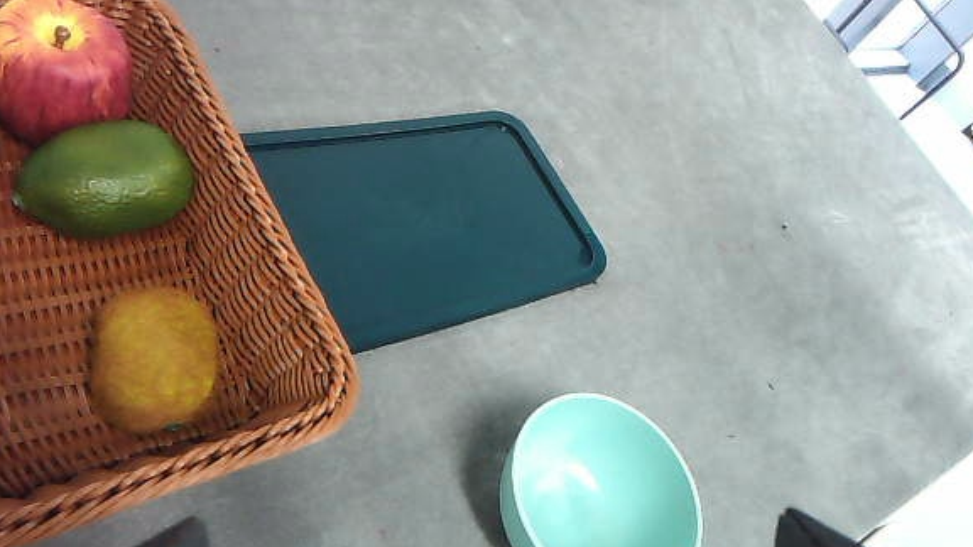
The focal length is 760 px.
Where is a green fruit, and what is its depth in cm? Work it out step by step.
Location: (105, 176)
Opposite edges: (103, 122), (103, 237)
Size in pixels = 237 - 122 = 115 px
Physical size ≈ 5.6 cm
Depth = focal length * physical size / size in pixels = 760 * 5.6 / 115 = 37.0 cm
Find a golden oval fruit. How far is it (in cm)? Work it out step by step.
Location: (154, 358)
Opposite edges: (157, 287), (157, 431)
Size in pixels = 431 - 287 = 144 px
Physical size ≈ 6.8 cm
Depth = focal length * physical size / size in pixels = 760 * 6.8 / 144 = 35.9 cm
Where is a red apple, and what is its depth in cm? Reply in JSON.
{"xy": [54, 61], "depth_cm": 36.9}
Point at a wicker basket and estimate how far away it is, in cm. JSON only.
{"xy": [272, 308], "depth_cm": 39.1}
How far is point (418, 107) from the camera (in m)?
0.585
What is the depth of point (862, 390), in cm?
65.5
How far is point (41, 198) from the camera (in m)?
0.367
